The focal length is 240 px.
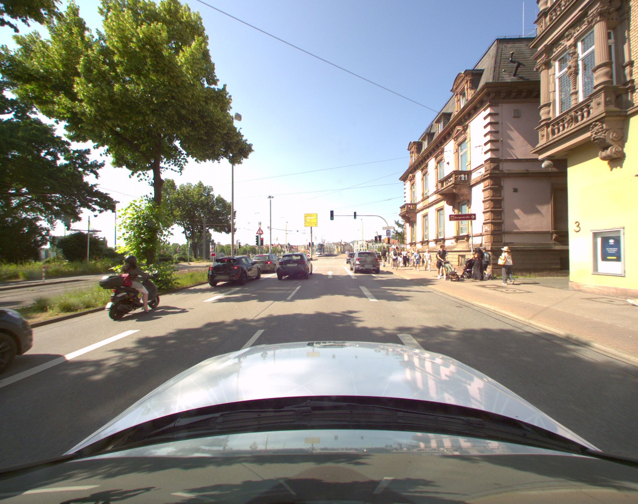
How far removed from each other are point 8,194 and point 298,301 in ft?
119

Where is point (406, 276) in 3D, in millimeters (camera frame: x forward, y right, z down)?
(14242, 4925, 1510)

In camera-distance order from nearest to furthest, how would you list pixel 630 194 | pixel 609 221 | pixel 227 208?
pixel 630 194 → pixel 609 221 → pixel 227 208

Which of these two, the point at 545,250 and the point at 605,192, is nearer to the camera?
the point at 605,192

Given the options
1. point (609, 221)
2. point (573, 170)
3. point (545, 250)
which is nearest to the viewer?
point (609, 221)

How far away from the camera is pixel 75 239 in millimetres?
28872

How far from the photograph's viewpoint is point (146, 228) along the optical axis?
10.1m

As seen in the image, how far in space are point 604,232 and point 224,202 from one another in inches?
1706

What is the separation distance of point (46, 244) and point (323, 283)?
45491 mm

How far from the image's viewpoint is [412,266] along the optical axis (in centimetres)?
2258

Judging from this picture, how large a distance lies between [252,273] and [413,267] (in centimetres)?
1375

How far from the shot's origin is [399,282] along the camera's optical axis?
38.7 feet

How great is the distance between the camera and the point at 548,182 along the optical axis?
42.6ft

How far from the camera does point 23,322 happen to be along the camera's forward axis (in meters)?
3.47

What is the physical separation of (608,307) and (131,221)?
1548cm

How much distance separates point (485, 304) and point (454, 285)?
365cm

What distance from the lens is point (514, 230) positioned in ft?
42.8

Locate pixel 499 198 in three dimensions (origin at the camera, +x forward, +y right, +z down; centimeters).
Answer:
(1295, 956, -280)

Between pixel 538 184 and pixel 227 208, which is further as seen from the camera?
pixel 227 208

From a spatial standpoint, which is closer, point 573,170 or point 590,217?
point 590,217

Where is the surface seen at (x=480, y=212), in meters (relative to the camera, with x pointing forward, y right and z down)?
(14.04, 9.25, -2.25)

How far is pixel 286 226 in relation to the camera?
7278 cm

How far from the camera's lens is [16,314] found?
11.3 feet
